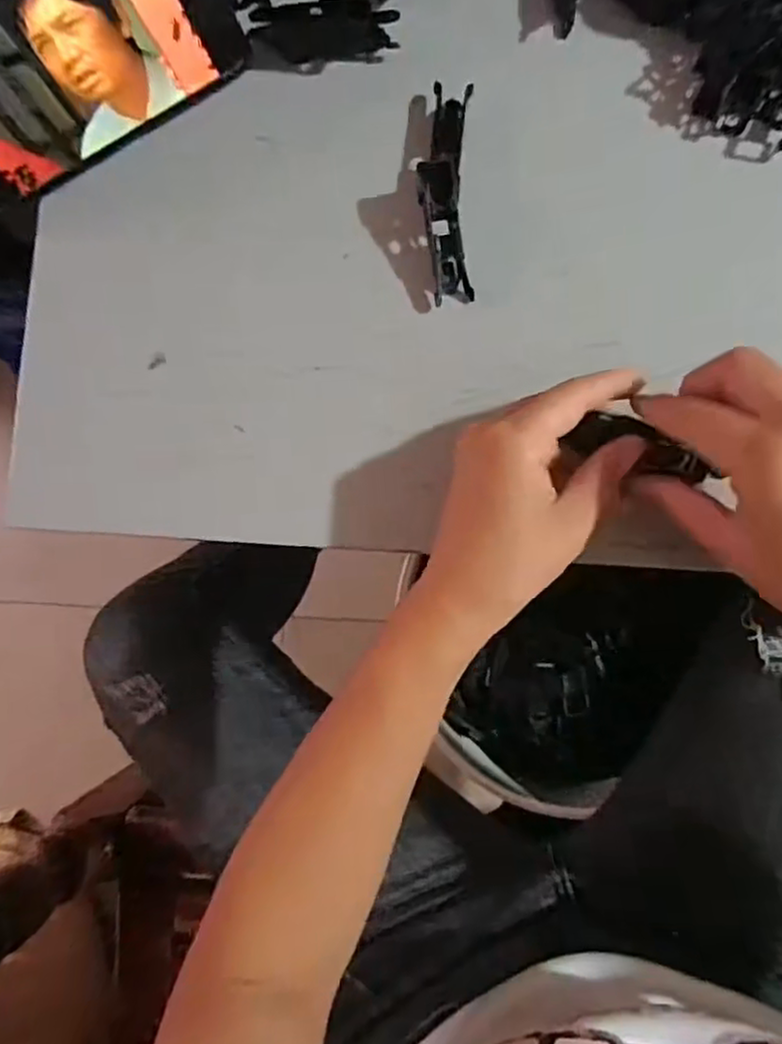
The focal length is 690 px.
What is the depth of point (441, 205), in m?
0.334
